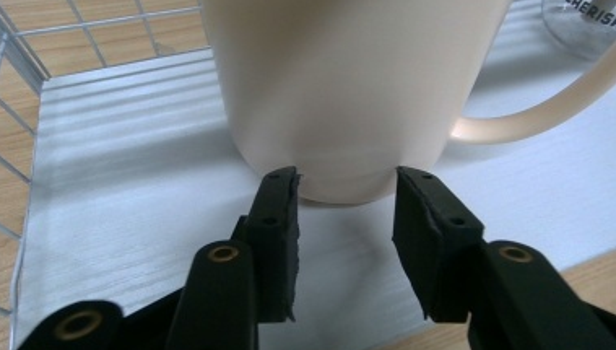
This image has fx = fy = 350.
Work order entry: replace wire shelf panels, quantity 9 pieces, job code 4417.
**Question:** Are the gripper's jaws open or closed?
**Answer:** Open

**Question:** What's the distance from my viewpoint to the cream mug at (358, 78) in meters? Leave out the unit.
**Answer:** 0.085

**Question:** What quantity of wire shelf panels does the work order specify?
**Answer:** The work order specifies 9 pieces.

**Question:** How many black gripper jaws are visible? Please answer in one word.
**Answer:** Two

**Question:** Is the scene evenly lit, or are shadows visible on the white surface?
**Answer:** Soft shadows are visible on the white surface.

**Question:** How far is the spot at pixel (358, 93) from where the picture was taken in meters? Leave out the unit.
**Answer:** 0.089

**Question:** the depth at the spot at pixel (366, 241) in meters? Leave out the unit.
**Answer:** 0.121

